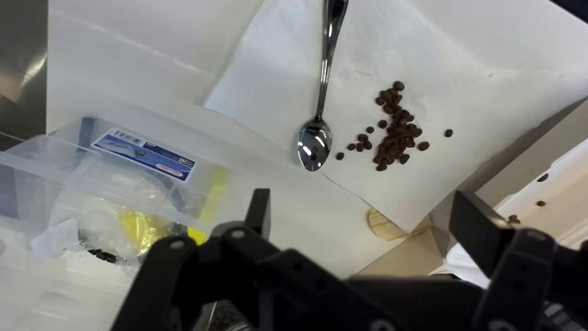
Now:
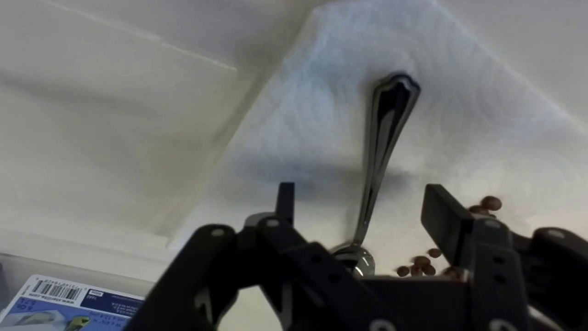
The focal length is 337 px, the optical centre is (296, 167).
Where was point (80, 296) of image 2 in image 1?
[142, 143]
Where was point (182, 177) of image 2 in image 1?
[217, 55]
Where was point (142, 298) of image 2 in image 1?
[179, 154]
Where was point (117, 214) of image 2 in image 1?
[174, 84]
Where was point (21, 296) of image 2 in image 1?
[108, 134]
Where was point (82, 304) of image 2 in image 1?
[144, 146]
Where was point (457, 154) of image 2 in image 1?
[373, 45]
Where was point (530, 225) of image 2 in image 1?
[425, 107]
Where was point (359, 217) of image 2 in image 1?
[320, 92]
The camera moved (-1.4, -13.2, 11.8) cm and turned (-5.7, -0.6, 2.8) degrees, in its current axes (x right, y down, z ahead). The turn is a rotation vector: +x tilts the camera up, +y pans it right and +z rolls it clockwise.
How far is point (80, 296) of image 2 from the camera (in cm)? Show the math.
Same point in image 1: (142, 143)
Lens distortion: small
Corrected for the turn = (142, 143) rotated by (5.7, 0.6, -2.8) degrees = (143, 117)
Disparity in y = 117 − 296 = -179 px
Pixels from centre = 117 − 167 = -50 px
Depth = (focal length × move down − pixels from centre × move ahead) ÷ disparity = (337 × (-13.2) − (-50) × 11.8) ÷ (-179) = (-4448.4 − (-590)) ÷ (-179) = -3858.4 ÷ (-179) = 21.6 cm
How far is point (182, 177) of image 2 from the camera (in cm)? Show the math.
Same point in image 1: (217, 55)
Lens distortion: small
Corrected for the turn = (217, 55) rotated by (5.7, 0.6, -2.8) degrees = (211, 21)
Disparity in y = 21 − 177 = -156 px
Pixels from centre = 21 − 167 = -146 px
Depth = (focal length × move down − pixels from centre × move ahead) ÷ disparity = (337 × (-13.2) − (-146) × 11.8) ÷ (-156) = (-4448.4 − (-1722.8)) ÷ (-156) = -2725.6 ÷ (-156) = 17.5 cm
